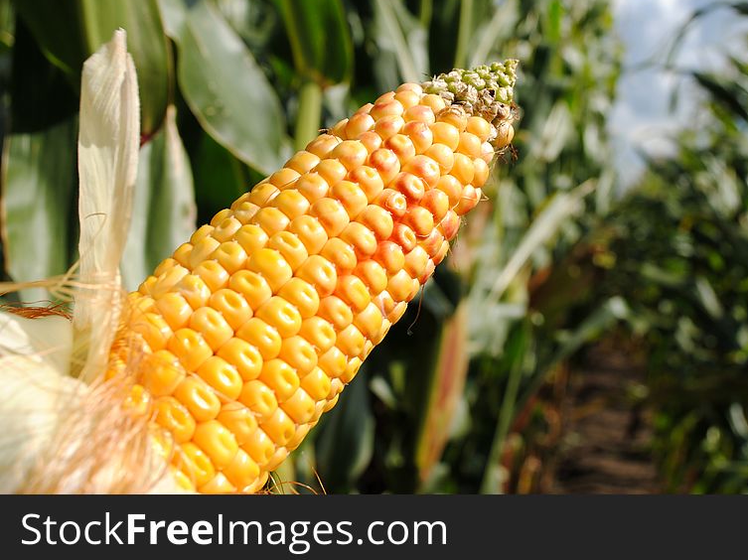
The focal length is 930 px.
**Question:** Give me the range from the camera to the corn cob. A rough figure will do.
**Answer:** 29 centimetres.

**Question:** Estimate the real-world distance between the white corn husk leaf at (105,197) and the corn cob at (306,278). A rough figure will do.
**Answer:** 7 centimetres.

